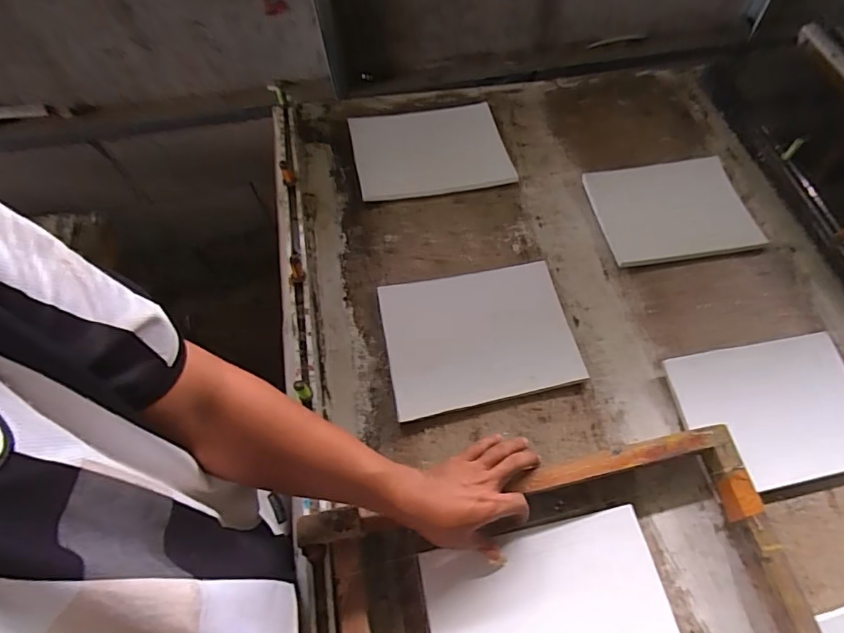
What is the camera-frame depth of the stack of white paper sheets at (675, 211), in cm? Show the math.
Edges: (582, 174), (768, 241)
Real size parallel to the image plane ≈ 34.9 cm
Apparent size = √((768 − 582)² + (241 − 174)²) = 198 px
Focal length ≈ 490 px
Distance from the camera = focal length × real size ÷ apparent size = 490 × 34.9 ÷ 198 = 86.4 cm
